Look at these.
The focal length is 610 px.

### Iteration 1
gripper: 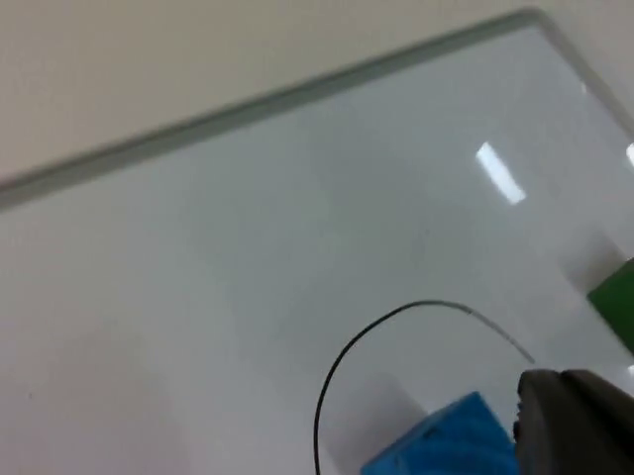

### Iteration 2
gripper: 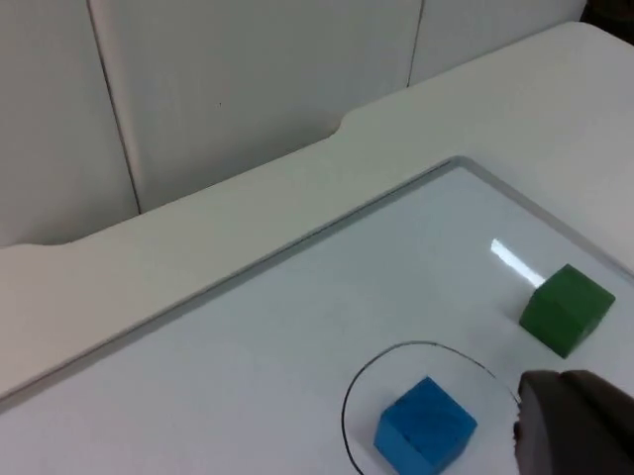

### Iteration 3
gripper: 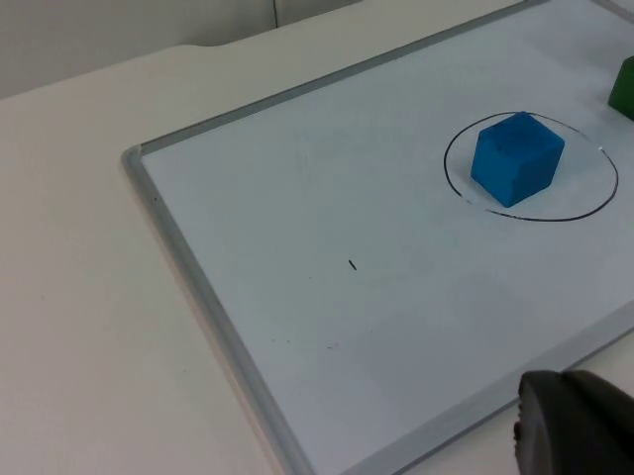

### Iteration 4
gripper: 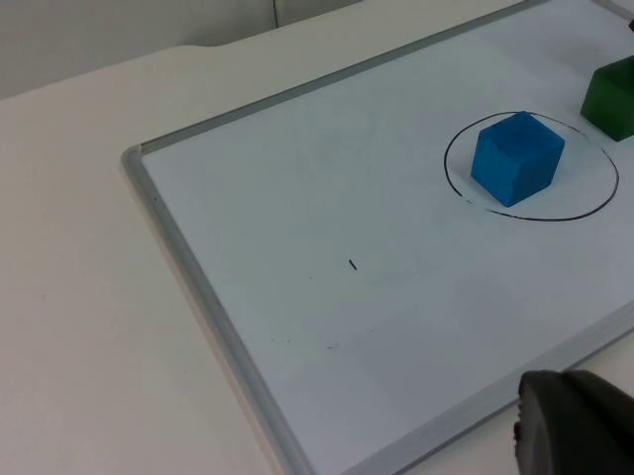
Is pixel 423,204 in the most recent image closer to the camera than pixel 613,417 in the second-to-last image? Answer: No
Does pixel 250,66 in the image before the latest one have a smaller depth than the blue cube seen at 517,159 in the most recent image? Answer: No
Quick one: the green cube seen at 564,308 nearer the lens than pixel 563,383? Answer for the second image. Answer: No
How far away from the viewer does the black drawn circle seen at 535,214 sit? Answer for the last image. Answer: 51.1 centimeters
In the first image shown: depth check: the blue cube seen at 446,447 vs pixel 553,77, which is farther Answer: Pixel 553,77
